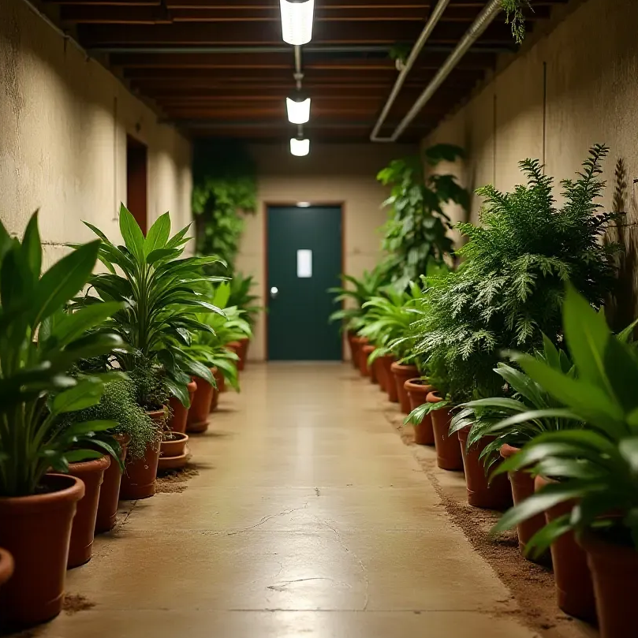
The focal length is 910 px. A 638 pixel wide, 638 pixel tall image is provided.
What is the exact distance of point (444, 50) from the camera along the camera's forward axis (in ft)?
20.4

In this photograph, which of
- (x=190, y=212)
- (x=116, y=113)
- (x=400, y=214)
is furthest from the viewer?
(x=190, y=212)

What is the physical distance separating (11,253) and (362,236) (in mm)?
8931

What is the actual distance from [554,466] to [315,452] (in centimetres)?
333

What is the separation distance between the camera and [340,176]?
37.1 feet

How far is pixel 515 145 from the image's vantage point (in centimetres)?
624

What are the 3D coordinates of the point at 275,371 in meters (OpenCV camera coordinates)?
(-0.50, 0.60, 10.43)

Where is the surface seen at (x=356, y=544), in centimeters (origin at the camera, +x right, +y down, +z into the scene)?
(15, 90, 358)

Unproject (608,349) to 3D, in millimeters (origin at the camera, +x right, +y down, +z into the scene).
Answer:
(707, 75, 2222)

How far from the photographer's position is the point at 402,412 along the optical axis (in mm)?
7012

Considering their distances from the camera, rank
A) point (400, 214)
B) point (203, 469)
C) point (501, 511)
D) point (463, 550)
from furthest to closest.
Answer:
point (400, 214), point (203, 469), point (501, 511), point (463, 550)

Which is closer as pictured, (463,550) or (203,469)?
(463,550)

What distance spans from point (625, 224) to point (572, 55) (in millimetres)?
1281

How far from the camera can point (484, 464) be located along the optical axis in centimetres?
408

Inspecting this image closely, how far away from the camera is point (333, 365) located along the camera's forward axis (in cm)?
1114

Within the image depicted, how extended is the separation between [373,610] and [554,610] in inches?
22.5

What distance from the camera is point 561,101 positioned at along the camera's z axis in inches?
203

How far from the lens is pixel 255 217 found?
11.2 metres

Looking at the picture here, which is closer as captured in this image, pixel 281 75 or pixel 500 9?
pixel 500 9

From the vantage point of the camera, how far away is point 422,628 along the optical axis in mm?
2695

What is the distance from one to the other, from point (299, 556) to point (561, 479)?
1059 millimetres

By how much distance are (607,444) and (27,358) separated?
164 centimetres

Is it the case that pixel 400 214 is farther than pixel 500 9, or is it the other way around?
pixel 400 214
